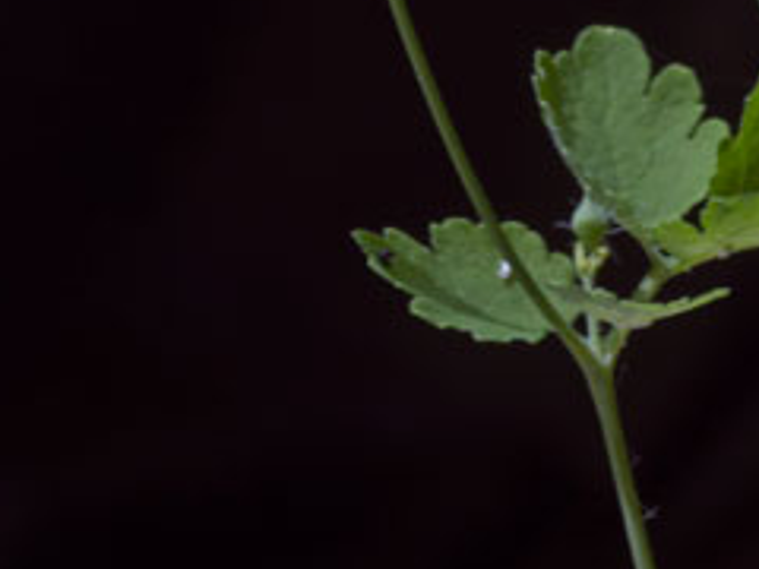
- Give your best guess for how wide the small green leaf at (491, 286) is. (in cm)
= 0.9
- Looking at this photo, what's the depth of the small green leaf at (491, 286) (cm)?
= 21.1
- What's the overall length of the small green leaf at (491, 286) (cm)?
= 2.7
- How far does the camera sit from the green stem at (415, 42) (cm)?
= 18.6
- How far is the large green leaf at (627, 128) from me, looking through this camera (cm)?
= 21.0
